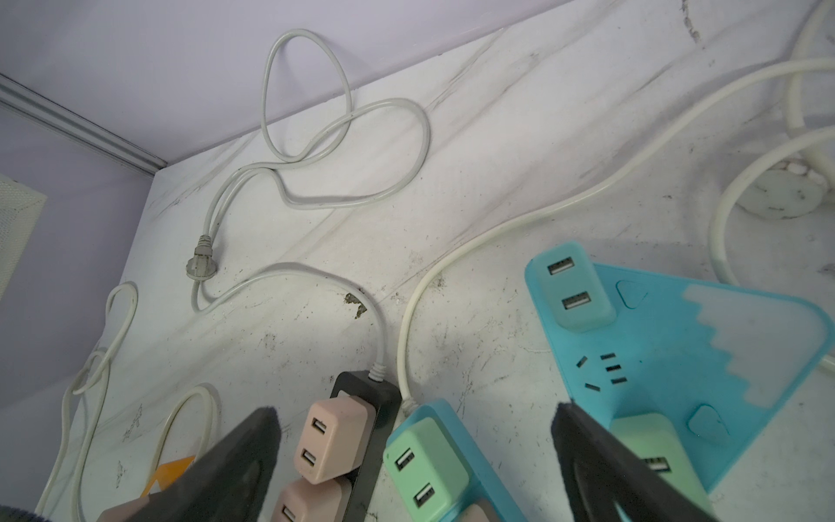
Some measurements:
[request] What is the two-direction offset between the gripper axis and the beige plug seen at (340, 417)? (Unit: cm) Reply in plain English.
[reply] To line the gripper up with the beige plug seen at (340, 417) in its own frame, it should move 4.6 centimeters to the left and 9.2 centimeters down.
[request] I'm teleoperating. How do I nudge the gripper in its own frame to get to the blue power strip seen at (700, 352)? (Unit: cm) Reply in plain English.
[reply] Measured from the fingertips in the gripper frame, the blue power strip seen at (700, 352) lies 14.9 centimeters to the right, 2.3 centimeters down and 4.9 centimeters forward.
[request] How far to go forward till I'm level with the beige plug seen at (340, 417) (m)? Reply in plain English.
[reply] The beige plug seen at (340, 417) lies ahead of the gripper tips, along the gripper axis, by 0.067 meters.
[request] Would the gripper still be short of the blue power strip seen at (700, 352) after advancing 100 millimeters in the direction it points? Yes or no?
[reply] No.
